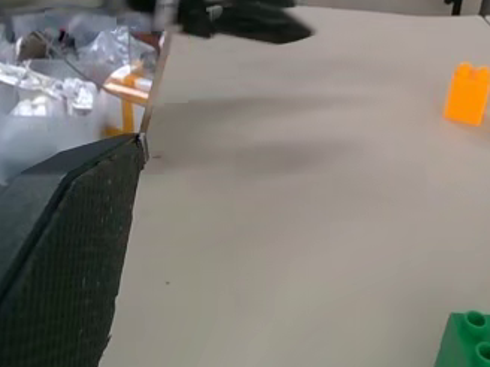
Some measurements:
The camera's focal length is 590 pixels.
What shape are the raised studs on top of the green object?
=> The studs are round, like short cylinders.
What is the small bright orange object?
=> It is a toy building block.
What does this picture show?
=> A pale tabletop with an orange toy block and part of a green one on it, dark gripper parts at the left and top, and a blurry container of plastic-wrapped items in the background.
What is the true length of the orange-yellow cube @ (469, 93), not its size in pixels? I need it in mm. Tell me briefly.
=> Judging from the image, the orange-yellow cube @ (469, 93) is about 52 mm long.
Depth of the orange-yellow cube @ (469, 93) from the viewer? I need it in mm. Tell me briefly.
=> Measured from the camera, the orange-yellow cube @ (469, 93) is 503 mm away.
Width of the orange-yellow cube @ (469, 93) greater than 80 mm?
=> nope
